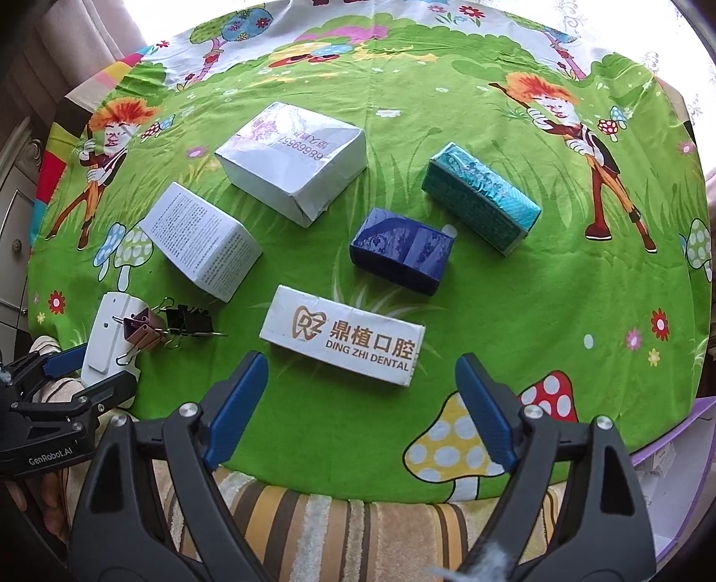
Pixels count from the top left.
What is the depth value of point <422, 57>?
around 25.2 centimetres
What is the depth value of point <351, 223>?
around 16.9 centimetres
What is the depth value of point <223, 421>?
around 6.8 centimetres
